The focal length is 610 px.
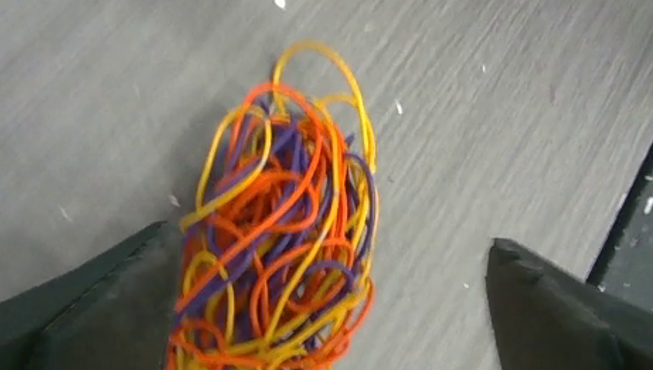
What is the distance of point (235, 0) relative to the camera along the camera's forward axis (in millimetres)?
211

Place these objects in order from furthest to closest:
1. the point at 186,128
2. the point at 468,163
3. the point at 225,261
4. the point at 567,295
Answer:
the point at 468,163
the point at 186,128
the point at 225,261
the point at 567,295

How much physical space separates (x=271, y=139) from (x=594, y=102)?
188 mm

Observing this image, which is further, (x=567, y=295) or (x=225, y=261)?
(x=225, y=261)

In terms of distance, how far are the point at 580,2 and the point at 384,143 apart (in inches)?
5.51

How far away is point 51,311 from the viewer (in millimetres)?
91

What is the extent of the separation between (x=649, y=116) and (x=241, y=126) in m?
0.23

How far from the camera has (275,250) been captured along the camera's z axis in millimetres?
180

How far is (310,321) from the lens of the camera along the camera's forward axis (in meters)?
0.18

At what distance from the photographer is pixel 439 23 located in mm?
253

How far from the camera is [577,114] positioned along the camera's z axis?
0.953 ft

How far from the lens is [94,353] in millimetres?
97

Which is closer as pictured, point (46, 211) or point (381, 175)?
point (46, 211)

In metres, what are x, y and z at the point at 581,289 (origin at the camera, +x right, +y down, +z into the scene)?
(0.042, 0.017, 0.101)

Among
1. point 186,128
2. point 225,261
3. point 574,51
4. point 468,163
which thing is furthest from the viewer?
point 574,51

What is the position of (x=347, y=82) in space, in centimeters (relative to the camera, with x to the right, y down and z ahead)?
(0.8, -3.9, 23.1)

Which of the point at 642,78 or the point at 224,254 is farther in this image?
the point at 642,78

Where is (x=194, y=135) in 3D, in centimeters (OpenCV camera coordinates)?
(-4.3, -1.6, 20.3)

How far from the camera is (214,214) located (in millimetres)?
181

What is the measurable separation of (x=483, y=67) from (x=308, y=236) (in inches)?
5.05

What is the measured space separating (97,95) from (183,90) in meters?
0.03

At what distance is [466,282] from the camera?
254mm

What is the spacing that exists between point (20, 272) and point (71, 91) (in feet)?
0.18
